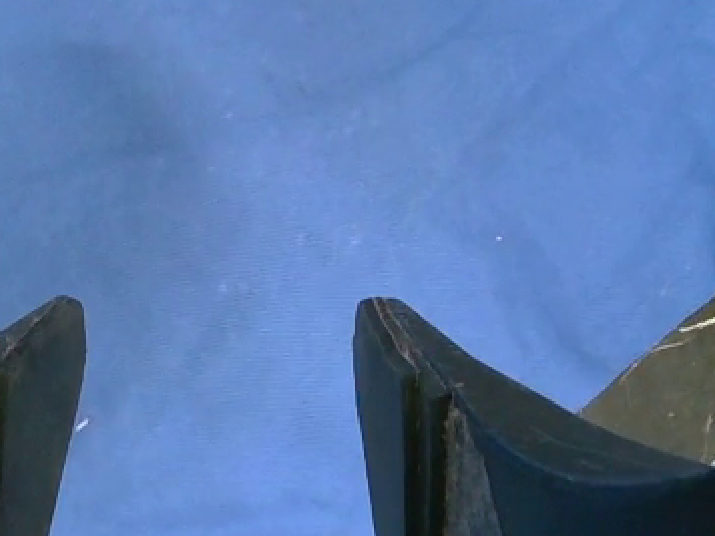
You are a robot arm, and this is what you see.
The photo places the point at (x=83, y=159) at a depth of 22.6 centimeters.
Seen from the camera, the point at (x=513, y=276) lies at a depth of 28.3 centimeters.
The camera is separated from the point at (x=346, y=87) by 24.4 centimeters.
